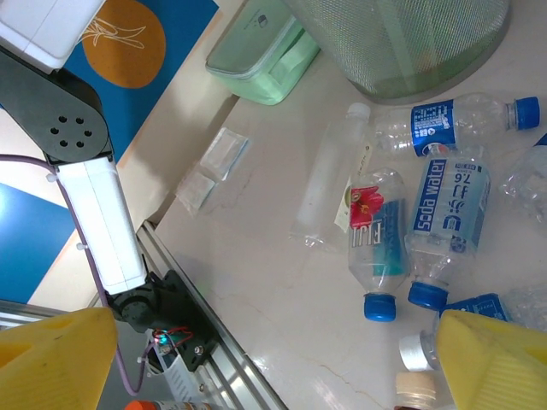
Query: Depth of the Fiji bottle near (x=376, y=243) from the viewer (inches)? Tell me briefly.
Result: Along the camera's viewing axis, the Fiji bottle near (x=376, y=243) is 13.4 in out.
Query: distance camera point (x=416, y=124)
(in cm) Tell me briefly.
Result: In this image, the depth of point (x=416, y=124) is roughly 36.1 cm.
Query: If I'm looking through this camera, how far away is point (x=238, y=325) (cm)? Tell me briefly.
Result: Point (x=238, y=325) is at a depth of 48.2 cm.
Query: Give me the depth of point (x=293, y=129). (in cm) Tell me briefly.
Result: The camera sees point (x=293, y=129) at a depth of 59.0 cm.
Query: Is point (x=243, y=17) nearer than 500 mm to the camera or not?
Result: No.
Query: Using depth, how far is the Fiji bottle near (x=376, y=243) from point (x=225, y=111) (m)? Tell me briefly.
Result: The vector from the Fiji bottle near (x=376, y=243) to point (x=225, y=111) has a length of 0.567 m.
